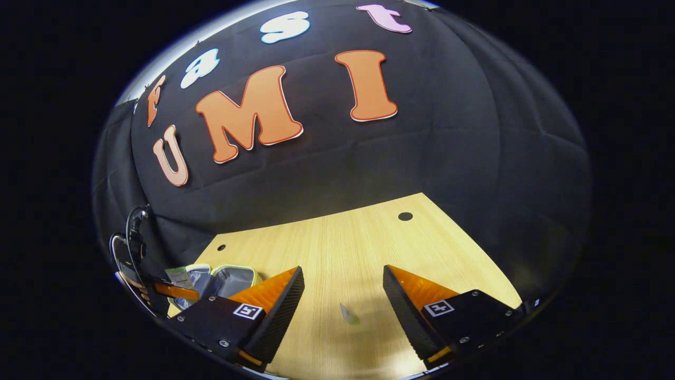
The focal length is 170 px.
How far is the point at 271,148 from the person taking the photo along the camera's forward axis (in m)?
0.524

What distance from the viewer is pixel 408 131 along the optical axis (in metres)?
0.524

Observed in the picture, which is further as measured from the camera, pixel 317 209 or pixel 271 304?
pixel 317 209

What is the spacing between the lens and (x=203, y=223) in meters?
0.682

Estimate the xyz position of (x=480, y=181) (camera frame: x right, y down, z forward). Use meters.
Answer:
(0.593, -0.063, 0.517)

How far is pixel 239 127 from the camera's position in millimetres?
460

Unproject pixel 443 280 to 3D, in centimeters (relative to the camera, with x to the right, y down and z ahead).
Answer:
(25.4, 23.3, 30.0)

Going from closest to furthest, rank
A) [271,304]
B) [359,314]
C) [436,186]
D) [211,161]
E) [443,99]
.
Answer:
1. [271,304]
2. [359,314]
3. [443,99]
4. [211,161]
5. [436,186]

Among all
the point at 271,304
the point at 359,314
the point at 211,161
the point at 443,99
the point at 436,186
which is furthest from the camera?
the point at 436,186

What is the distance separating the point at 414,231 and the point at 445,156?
0.365m

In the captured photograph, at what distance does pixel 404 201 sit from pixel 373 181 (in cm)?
16.7

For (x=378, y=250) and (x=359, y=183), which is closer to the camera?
(x=378, y=250)

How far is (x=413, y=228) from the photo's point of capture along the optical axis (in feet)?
1.666

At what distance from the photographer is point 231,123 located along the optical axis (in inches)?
17.57

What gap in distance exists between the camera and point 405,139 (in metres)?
0.541

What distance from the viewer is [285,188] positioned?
622 mm

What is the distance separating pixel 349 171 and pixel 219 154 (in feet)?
1.634

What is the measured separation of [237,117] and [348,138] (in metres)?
0.392

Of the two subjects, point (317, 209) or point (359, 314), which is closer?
point (359, 314)

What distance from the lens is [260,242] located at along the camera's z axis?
2.116ft

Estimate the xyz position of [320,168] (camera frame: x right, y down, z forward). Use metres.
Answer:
(-0.060, -0.105, 0.587)

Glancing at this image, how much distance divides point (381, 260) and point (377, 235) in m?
0.113

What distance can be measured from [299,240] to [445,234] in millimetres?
507
